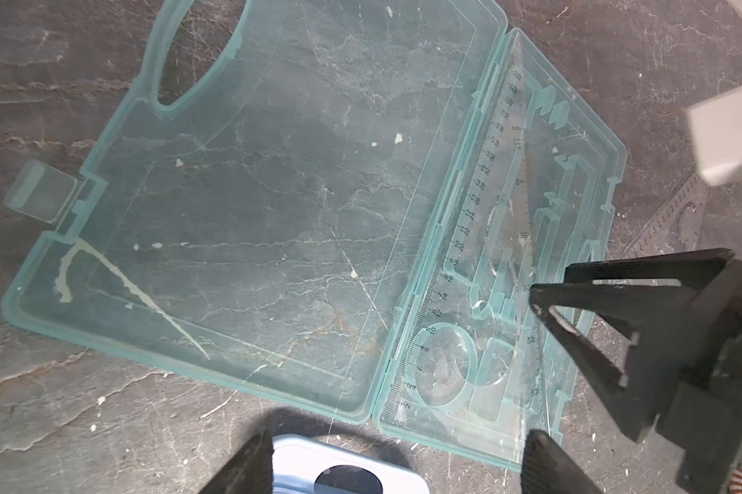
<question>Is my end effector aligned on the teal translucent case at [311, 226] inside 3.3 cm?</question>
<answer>nope</answer>
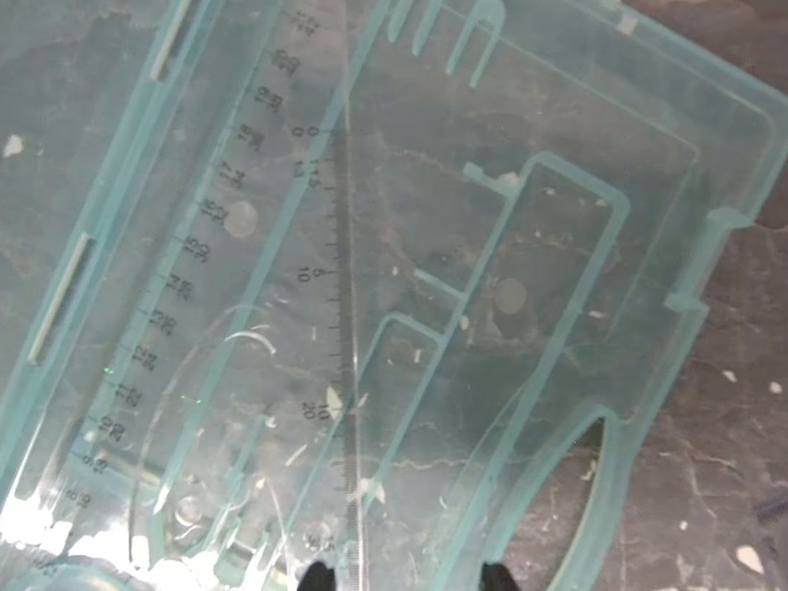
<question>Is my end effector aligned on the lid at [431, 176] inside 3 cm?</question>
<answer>nope</answer>
